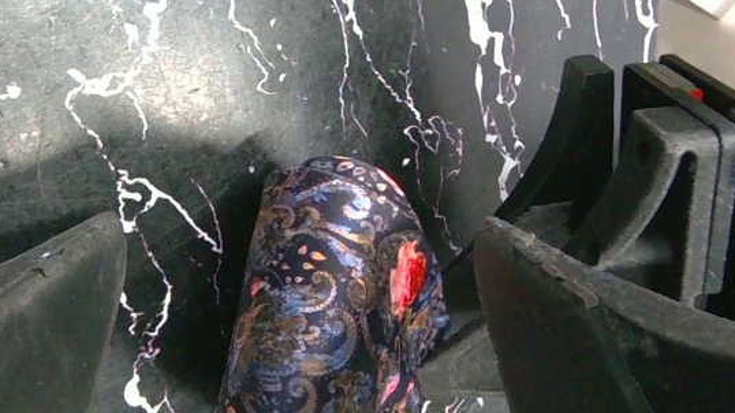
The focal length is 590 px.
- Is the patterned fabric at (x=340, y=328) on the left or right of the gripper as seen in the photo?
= right
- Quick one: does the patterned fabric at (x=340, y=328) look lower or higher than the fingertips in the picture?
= lower
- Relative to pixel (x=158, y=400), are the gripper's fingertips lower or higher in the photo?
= higher
